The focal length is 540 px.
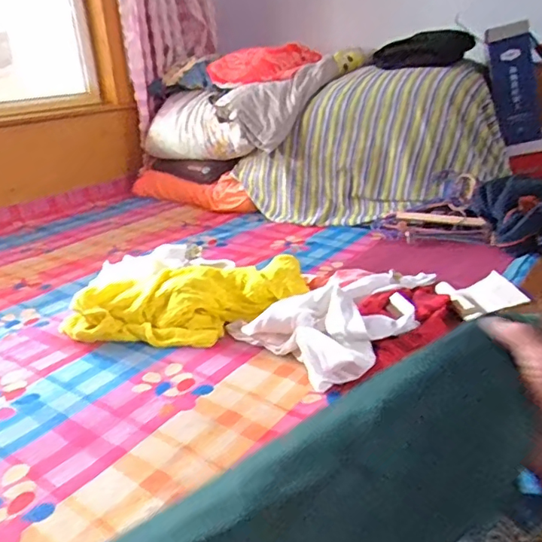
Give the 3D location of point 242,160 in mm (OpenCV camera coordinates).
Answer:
(-110, -417, 2024)

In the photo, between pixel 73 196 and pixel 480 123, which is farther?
pixel 73 196

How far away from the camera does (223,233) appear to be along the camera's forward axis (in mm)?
1843

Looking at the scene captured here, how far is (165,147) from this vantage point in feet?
7.457

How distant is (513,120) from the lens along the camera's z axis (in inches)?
69.04

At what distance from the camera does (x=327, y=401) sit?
2.925 feet

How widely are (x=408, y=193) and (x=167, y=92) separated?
4.174 ft

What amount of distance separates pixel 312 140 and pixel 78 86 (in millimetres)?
1290

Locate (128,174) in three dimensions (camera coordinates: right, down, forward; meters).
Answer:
(-0.685, -0.465, 2.571)

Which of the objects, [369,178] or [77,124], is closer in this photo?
[369,178]

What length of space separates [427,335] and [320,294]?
0.215 m

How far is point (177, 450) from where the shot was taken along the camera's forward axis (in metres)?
0.816

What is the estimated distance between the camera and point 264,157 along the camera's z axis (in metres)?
1.941

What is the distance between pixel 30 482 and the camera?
77.3cm

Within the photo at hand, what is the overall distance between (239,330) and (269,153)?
961 mm

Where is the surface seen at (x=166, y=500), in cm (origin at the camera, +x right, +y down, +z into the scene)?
(-14.3, 31.5, 73.6)

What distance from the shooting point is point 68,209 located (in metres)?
2.186

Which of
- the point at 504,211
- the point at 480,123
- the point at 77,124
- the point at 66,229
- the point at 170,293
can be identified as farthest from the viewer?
the point at 77,124

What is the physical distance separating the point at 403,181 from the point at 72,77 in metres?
1.677

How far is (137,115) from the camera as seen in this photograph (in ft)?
8.101

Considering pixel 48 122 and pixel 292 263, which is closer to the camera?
pixel 292 263

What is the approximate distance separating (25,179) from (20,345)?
126.9 cm

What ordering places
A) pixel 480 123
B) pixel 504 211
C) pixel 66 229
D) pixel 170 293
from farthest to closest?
pixel 66 229 → pixel 480 123 → pixel 504 211 → pixel 170 293
